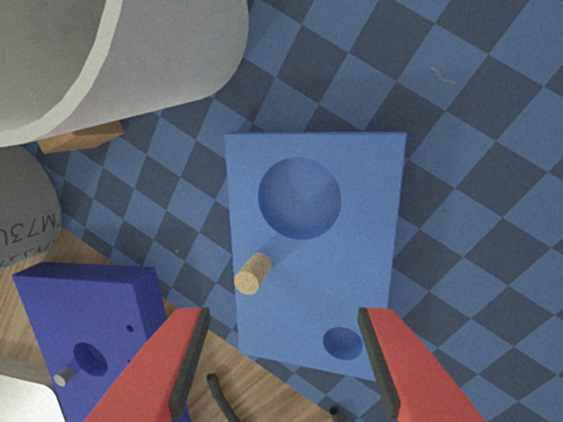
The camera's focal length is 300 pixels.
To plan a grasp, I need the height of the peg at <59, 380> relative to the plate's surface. About 0.7 centimeters
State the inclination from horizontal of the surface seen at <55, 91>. About 80°
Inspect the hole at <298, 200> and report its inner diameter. About 3.5 centimeters
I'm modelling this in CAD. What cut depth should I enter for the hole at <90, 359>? About 1.0 centimeters
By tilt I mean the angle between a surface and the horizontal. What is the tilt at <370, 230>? About 0°
